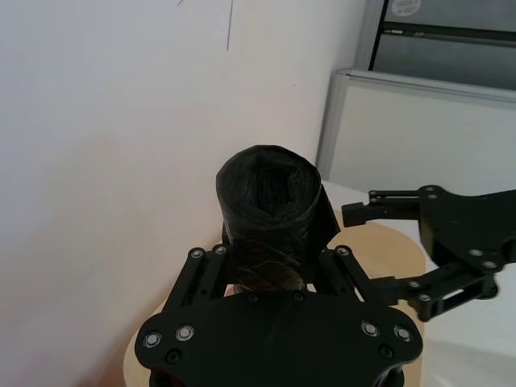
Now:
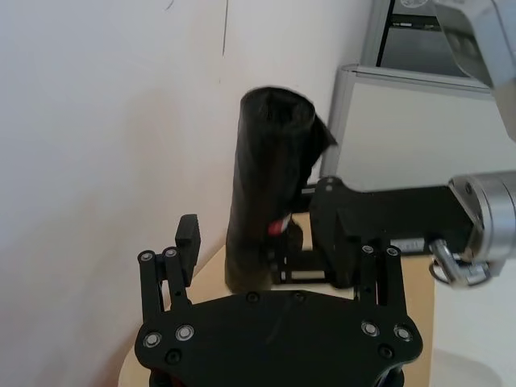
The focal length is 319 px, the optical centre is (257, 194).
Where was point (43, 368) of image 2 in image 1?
[52, 351]
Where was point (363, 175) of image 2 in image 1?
[356, 176]
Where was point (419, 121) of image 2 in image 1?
[410, 123]
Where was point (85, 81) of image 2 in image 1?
[102, 70]
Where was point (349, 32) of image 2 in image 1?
[343, 37]
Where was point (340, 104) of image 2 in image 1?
[334, 106]
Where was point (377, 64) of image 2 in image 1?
[370, 68]
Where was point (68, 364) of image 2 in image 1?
[74, 349]
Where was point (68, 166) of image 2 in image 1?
[83, 151]
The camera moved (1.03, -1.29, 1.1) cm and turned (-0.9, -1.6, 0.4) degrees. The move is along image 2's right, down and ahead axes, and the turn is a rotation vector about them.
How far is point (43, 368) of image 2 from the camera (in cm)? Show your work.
In image 1: (52, 351)
Lens distortion: small
Corrected for the turn = (52, 351) rotated by (0.9, 1.6, -0.4) degrees = (67, 344)
Disparity in x = 67 - 43 = 24 px
Pixels from centre = 67 - 257 = -190 px
Depth = (focal length * move right - pixels from centre * move ahead) / disparity = (319 * 1.03 - (-190) * 1.1) / 24 = (328.57 - (-209)) / 24 = 537.57 / 24 = 22.4 cm
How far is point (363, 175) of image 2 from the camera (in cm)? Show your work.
In image 1: (356, 176)
Lens distortion: small
Corrected for the turn = (356, 176) rotated by (0.9, 1.6, -0.4) degrees = (366, 170)
Disparity in y = 170 - 175 = -5 px, too small to triangulate
Estimated depth: about 77.9 cm
